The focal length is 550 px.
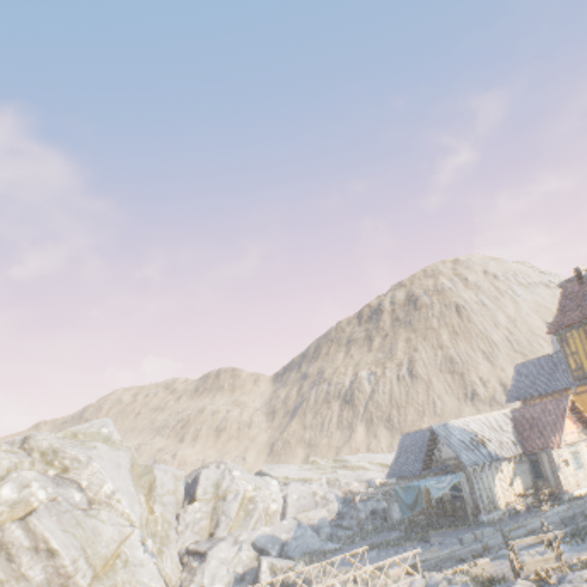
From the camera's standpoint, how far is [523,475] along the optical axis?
35520 mm

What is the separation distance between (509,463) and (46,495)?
29.3 m

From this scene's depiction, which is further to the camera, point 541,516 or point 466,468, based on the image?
point 466,468

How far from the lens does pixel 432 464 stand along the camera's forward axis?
3759 centimetres

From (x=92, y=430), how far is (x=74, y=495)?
8.18m

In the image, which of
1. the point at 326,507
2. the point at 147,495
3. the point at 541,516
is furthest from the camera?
the point at 326,507

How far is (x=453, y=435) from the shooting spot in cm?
3585

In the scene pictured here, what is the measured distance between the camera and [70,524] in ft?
113

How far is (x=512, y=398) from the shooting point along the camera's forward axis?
142ft

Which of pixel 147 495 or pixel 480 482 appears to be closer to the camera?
pixel 480 482

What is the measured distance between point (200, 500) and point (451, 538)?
65.4ft

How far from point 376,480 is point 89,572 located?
23772 mm

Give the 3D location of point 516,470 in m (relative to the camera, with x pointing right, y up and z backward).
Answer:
(15.18, -12.00, -35.45)

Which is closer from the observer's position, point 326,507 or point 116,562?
point 116,562

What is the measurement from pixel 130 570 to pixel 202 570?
438cm

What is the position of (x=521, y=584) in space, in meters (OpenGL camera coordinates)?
(7.70, -9.77, -17.56)

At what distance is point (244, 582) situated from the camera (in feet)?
117

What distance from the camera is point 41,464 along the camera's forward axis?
128ft

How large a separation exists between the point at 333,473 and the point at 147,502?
70.7 ft

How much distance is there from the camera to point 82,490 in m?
38.1

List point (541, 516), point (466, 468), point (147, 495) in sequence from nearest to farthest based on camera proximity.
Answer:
point (541, 516)
point (466, 468)
point (147, 495)

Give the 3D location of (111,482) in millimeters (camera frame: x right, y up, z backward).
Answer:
(-12132, -12975, -38941)

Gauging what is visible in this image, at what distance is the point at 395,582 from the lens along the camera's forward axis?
77.0ft
